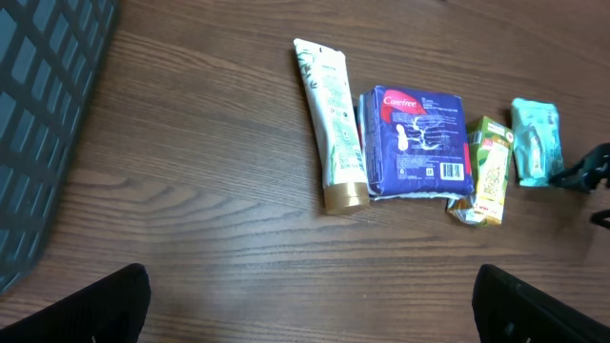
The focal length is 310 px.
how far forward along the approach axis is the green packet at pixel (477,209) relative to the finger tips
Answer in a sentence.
Along where the gripper points, the separation between its tips and the green packet at pixel (477,209) is 24.3 centimeters.
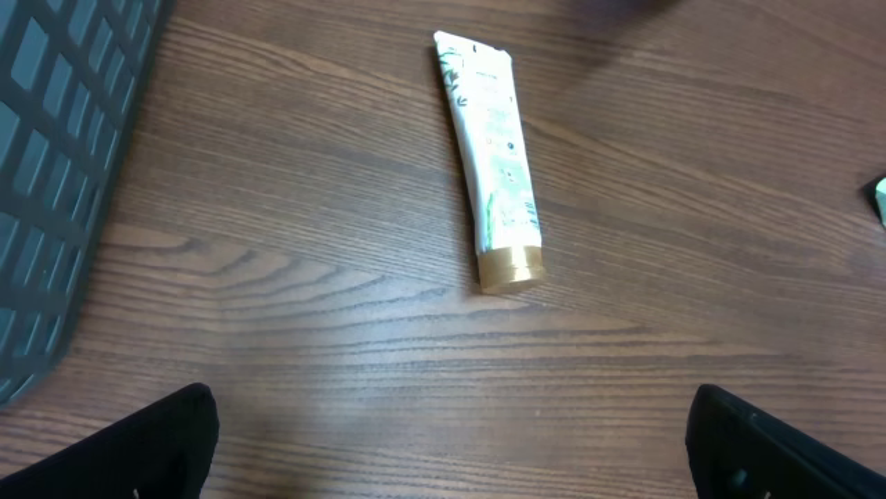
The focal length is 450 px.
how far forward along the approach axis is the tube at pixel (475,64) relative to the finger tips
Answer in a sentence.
Along where the gripper points, the separation between its tips and the tube at pixel (475,64) is 31.5 centimeters.
